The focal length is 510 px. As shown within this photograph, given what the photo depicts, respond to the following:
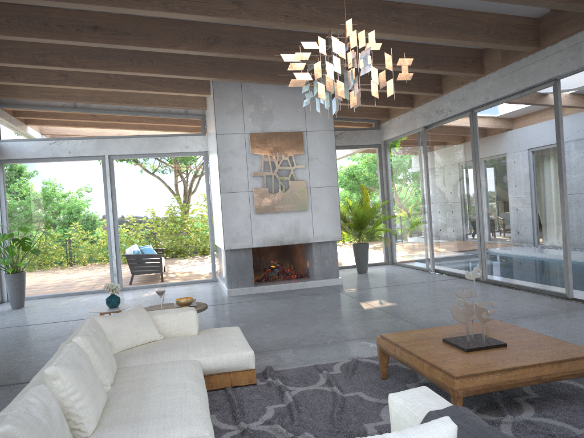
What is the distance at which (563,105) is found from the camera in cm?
1078

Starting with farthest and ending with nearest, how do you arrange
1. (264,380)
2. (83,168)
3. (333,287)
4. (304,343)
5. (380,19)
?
1. (83,168)
2. (333,287)
3. (380,19)
4. (304,343)
5. (264,380)

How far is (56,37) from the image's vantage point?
6118 millimetres

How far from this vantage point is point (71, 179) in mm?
9825

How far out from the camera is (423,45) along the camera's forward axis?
23.6 ft

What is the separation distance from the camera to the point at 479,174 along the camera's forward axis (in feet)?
26.2

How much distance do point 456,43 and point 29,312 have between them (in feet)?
24.5

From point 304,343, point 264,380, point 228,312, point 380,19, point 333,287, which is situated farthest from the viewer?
point 333,287

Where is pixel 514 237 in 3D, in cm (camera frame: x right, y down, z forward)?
(320, 27, 728)

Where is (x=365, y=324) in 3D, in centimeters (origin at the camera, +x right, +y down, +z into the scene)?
(83, 119, 572)

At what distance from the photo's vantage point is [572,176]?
1149 cm

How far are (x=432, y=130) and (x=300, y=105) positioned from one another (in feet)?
8.40

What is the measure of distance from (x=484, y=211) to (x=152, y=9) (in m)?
5.60

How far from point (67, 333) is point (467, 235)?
623 centimetres

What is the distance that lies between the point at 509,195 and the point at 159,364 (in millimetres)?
5705

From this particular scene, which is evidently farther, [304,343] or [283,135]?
[283,135]

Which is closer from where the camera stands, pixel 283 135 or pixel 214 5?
pixel 214 5

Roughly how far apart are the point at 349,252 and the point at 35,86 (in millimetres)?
6972

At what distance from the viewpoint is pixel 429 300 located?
6854 mm

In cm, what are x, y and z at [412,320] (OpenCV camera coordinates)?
(136, 115, 573)

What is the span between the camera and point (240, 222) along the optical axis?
27.6 ft

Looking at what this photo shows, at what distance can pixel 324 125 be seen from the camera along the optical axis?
8741mm

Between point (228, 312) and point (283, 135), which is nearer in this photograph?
point (228, 312)
